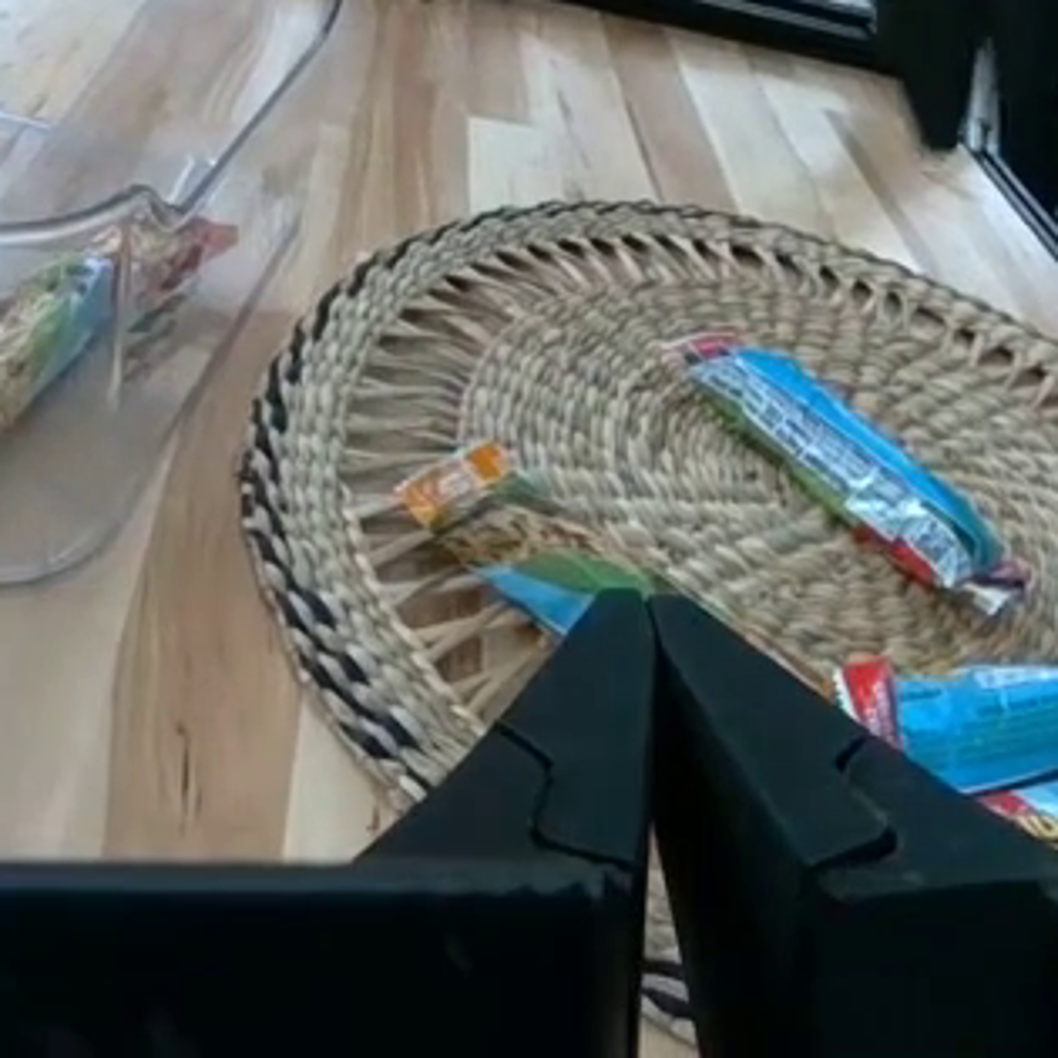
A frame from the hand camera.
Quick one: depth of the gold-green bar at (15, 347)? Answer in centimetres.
28.8 centimeters
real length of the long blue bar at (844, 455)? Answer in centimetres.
12.5 centimeters
